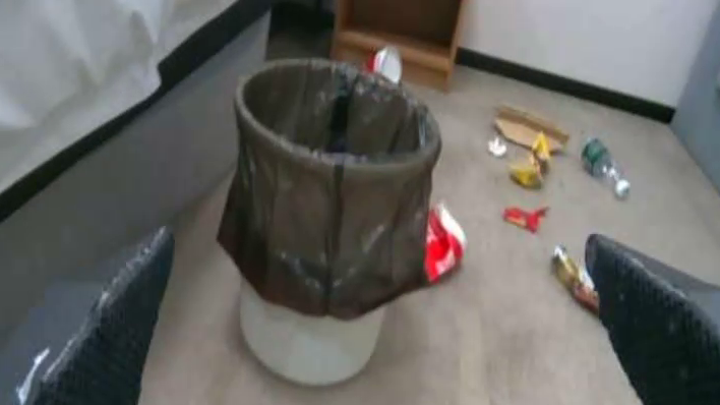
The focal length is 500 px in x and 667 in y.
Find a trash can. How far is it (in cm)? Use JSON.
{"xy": [322, 227], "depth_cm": 52.6}
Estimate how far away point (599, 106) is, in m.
1.738
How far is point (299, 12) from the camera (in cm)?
176.0
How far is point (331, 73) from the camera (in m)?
0.696
